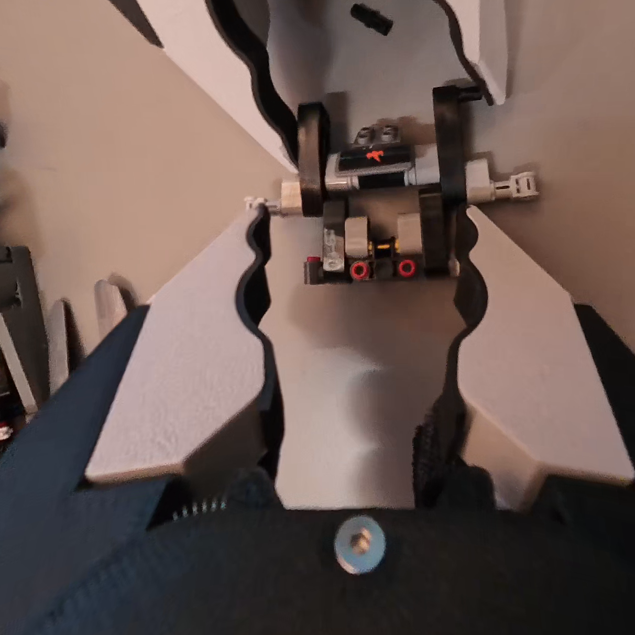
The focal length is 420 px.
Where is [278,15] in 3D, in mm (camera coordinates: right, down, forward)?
(-16, -124, 158)

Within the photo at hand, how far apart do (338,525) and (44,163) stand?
0.758ft

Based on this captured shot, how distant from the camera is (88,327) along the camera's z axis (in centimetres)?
21.6

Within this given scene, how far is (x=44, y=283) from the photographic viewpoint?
0.223 meters

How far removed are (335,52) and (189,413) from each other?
0.144m

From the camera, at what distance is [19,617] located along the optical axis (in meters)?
0.057

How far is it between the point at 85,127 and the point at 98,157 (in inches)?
0.67

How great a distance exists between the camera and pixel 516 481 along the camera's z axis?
6.6 cm

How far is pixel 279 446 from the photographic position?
18.4cm

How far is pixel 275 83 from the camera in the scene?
16.2 cm

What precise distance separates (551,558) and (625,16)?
0.158 metres

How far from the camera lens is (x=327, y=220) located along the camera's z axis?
0.147m

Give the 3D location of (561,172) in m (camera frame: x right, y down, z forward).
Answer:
(0.084, -0.050, 0.129)

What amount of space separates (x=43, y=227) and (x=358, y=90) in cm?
16.9

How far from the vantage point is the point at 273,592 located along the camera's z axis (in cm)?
5.2

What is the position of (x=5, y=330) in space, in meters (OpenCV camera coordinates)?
(-0.139, 0.003, 0.212)

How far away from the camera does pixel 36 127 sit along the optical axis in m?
0.212
